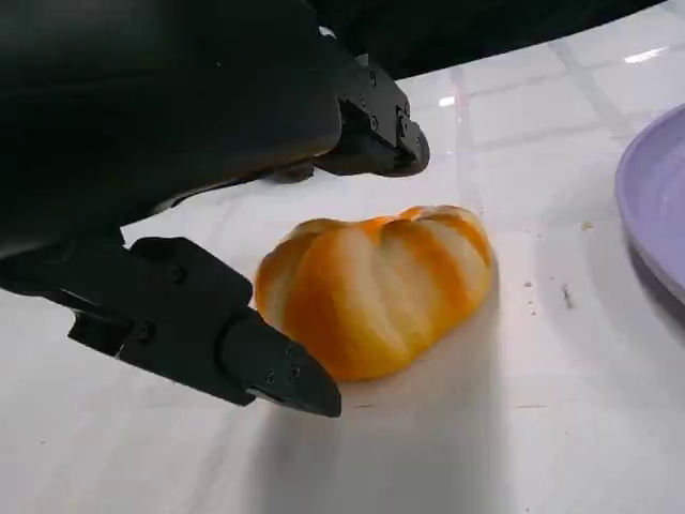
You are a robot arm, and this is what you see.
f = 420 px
**Between the bread seen at (x=375, y=287) and the point at (x=343, y=418), how far is it? Tell me briefly.**
roughly 2.1 inches

**So how far away from us is the bread seen at (x=375, y=287) in this picture? Tell me briefly.**
5.9 inches, roughly.

**the depth at the point at (x=583, y=70)? Answer in a sentence.**
The depth is 12.7 inches.

**need distance the point at (x=583, y=70) to the point at (x=259, y=420)
Tell me briefly.**
Estimated: 13.4 inches.

**Relative to the camera, is the point at (x=343, y=418) farther off than the point at (x=468, y=167)? Write 1 for yes and 0 for no.**
0

**What distance is the point at (x=569, y=190) from the camera at? Tell me briefly.**
Close to 8.7 inches.

**Compare the depth of the point at (x=198, y=331) and the point at (x=556, y=316); which is closer to the camera? Answer in a sentence.**
The point at (x=198, y=331) is the nearer one.

